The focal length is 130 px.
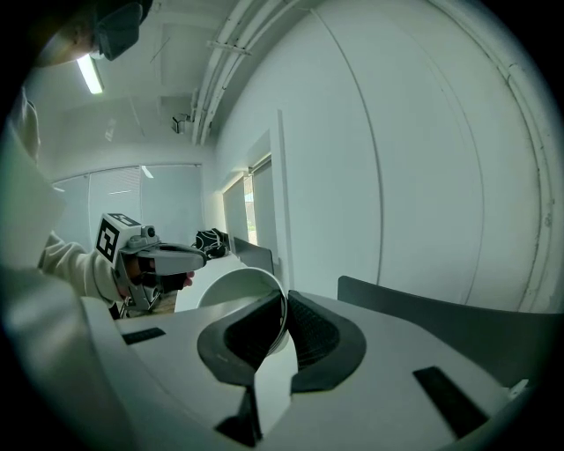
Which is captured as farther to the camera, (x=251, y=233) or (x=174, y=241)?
(x=174, y=241)

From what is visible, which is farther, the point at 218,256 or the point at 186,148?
the point at 186,148

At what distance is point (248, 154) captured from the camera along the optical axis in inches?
43.03

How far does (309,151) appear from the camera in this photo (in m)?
0.556

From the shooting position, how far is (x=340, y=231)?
0.491 metres

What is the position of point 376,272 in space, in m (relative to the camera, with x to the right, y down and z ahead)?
(0.307, 0.153, 0.388)

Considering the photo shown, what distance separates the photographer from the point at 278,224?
0.764 m

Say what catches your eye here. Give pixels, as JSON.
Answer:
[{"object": "paper cup", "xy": [232, 296]}]

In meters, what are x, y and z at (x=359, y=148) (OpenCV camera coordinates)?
(0.251, -0.278, 0.385)

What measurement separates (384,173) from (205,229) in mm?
2693

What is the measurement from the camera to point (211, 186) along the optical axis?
7.567 ft

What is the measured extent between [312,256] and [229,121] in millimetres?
2106

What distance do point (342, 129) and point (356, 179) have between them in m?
0.212

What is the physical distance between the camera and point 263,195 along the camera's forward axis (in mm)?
1241

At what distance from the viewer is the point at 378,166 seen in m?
0.348

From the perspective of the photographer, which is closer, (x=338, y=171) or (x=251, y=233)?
(x=338, y=171)

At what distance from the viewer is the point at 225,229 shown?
97.95 inches

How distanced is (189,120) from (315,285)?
302.4 cm
